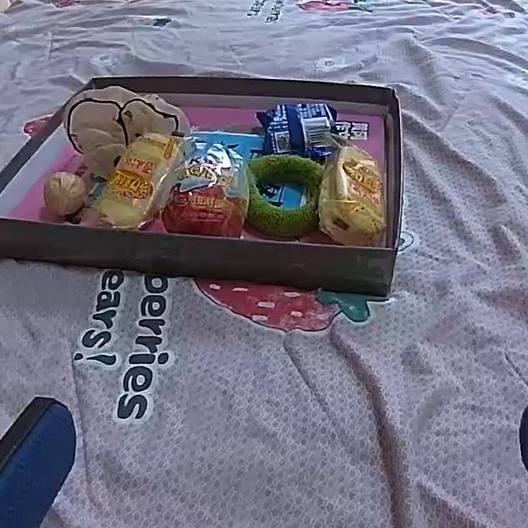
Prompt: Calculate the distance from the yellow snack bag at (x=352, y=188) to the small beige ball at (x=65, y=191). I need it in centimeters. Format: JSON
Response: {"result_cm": 20.7}

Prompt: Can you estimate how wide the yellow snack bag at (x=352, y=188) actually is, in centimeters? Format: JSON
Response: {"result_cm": 4.2}

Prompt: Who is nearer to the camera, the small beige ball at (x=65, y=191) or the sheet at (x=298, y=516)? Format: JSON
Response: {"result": "sheet"}

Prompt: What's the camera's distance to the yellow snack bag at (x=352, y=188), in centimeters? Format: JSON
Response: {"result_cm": 34.1}

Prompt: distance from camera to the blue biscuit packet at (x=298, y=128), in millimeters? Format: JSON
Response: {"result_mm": 425}

